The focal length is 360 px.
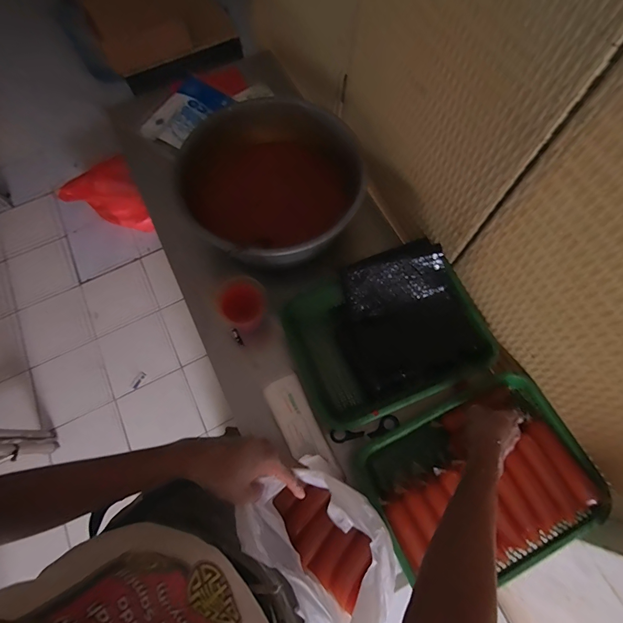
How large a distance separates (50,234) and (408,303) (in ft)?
6.160

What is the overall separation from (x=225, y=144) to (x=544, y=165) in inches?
22.65

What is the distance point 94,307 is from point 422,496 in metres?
1.588

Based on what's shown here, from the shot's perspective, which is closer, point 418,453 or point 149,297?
point 418,453

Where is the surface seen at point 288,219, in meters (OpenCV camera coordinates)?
(-0.051, -0.200, 0.774)

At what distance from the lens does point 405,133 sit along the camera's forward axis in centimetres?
71.2

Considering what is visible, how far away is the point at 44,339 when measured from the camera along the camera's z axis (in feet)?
5.162

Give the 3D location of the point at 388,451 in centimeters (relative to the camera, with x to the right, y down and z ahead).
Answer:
(14.8, 27.0, 68.8)

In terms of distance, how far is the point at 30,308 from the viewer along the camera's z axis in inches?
64.37

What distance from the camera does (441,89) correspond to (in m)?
0.558

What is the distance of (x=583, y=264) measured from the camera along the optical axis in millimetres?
446

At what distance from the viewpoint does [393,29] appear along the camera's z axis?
0.660m

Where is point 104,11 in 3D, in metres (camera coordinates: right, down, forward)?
(-0.611, -0.887, 1.054)

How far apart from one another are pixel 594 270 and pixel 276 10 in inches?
47.64

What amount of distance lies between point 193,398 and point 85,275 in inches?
31.54

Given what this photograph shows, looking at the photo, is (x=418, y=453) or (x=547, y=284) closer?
(x=547, y=284)

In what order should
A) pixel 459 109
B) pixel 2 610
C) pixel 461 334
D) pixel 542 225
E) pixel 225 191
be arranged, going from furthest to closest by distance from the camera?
pixel 225 191
pixel 461 334
pixel 459 109
pixel 542 225
pixel 2 610

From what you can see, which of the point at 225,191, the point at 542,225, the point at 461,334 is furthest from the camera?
the point at 225,191

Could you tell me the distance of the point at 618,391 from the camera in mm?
477

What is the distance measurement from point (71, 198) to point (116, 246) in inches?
11.00

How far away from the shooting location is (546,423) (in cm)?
63.4

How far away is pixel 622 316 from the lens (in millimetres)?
427
